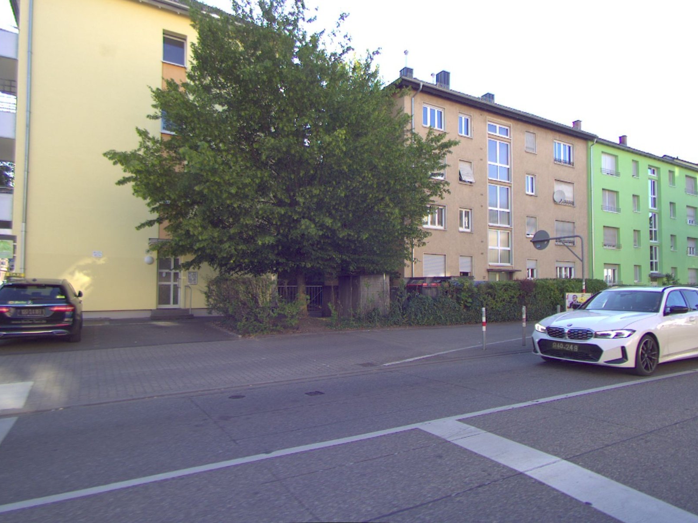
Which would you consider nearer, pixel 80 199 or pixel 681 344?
pixel 681 344

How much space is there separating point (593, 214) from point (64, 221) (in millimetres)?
33260

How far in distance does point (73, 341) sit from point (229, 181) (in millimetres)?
5059

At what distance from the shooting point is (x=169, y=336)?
1047 centimetres

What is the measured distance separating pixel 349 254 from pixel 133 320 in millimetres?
7328

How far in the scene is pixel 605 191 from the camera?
1331 inches

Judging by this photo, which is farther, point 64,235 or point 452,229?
point 452,229

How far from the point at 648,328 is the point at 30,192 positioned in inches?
708

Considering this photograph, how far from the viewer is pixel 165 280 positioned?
1711 cm

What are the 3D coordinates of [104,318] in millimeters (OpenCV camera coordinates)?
(-8126, 1819, 14065)

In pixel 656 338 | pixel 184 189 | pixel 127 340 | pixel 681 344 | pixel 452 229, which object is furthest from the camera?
pixel 452 229

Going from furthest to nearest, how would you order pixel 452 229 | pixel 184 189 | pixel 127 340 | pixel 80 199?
1. pixel 452 229
2. pixel 80 199
3. pixel 184 189
4. pixel 127 340

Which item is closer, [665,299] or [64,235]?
[665,299]

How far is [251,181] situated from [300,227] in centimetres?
175

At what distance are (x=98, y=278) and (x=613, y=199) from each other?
35568 mm

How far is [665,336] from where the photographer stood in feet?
24.5

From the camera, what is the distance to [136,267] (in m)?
16.3

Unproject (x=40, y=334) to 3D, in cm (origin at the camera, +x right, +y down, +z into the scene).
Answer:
(-755, 172, 1035)

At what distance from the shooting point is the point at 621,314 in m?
7.55

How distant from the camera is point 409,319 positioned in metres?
14.0

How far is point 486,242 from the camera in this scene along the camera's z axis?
87.9ft

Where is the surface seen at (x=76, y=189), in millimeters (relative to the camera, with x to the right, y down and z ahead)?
(-9880, -2513, 15416)

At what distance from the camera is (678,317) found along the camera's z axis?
25.5 feet
